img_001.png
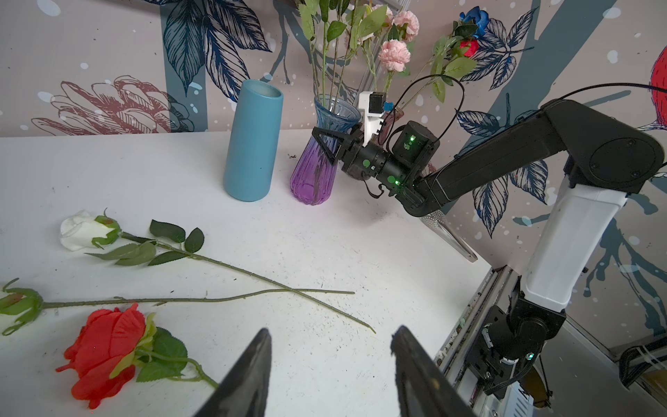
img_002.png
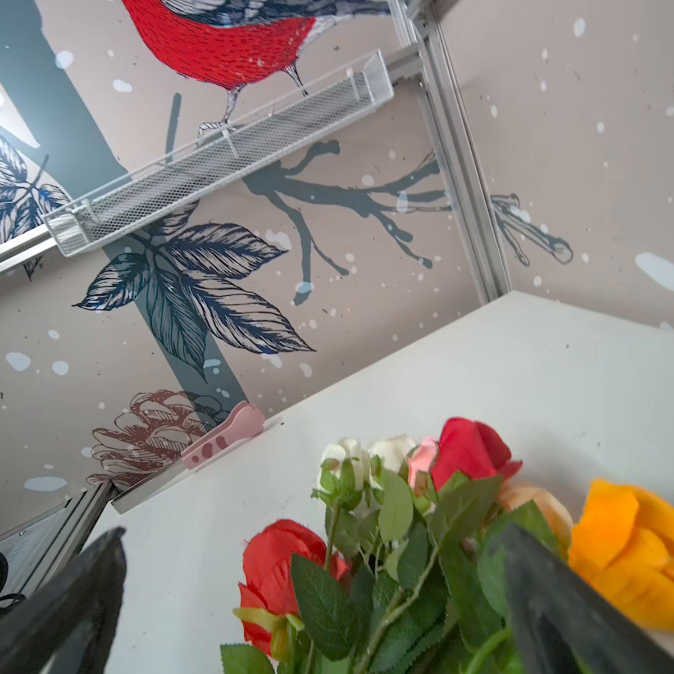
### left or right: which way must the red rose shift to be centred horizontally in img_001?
right

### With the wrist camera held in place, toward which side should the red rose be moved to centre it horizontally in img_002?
left

